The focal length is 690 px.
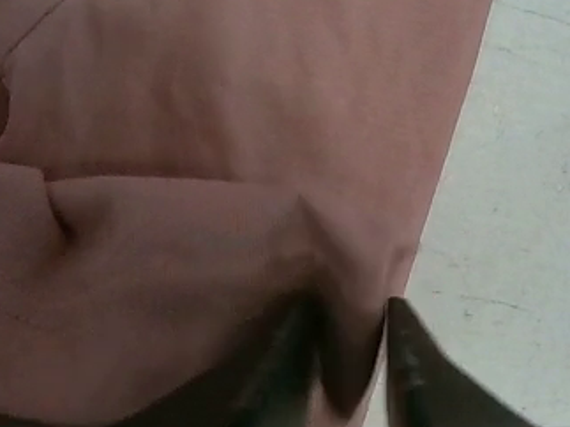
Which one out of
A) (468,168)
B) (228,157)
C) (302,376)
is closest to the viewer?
(302,376)

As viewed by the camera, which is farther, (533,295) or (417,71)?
(533,295)

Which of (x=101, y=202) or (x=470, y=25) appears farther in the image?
(x=470, y=25)

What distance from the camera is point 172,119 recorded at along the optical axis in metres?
0.190

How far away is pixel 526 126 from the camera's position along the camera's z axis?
219 millimetres

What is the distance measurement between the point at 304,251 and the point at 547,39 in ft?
0.378

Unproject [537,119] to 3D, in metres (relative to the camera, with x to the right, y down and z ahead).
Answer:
(0.083, -0.031, 0.220)

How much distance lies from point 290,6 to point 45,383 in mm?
115

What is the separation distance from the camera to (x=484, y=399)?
0.090 m

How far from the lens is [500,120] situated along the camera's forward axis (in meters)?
0.217

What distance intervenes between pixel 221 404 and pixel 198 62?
12.0 centimetres

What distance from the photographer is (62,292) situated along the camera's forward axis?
6.16 inches

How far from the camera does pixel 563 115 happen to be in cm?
22.2

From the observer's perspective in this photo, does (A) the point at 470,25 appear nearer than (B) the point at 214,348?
No

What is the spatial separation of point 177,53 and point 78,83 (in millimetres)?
26

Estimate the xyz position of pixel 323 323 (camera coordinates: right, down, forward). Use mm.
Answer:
(10, 27, 169)

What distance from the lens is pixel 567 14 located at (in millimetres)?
215

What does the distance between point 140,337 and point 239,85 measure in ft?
0.246

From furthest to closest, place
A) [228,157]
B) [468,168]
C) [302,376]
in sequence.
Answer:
1. [468,168]
2. [228,157]
3. [302,376]

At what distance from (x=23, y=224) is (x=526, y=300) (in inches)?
6.36

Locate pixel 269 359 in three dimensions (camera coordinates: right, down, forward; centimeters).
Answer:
(-0.2, 2.5, 11.9)

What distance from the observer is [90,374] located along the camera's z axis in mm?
157

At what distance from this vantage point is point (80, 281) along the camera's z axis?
157mm
